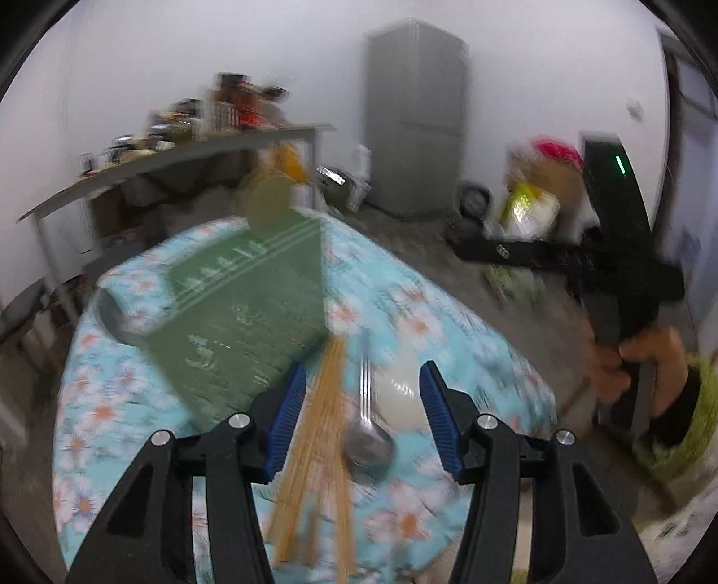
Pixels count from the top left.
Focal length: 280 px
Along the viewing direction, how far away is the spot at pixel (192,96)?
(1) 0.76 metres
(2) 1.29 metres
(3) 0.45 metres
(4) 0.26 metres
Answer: (2)
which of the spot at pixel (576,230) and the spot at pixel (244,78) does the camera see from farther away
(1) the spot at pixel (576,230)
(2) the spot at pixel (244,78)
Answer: (1)
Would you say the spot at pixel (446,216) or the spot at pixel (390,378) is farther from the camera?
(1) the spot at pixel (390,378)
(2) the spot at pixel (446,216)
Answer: (2)
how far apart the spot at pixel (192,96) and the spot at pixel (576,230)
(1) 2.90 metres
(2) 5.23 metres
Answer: (1)
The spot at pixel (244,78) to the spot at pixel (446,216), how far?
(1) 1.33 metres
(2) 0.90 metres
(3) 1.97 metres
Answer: (3)
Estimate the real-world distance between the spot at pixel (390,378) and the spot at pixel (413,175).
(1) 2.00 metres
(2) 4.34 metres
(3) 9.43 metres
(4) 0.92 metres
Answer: (1)
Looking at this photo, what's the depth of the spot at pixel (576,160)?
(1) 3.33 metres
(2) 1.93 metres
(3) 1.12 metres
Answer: (3)
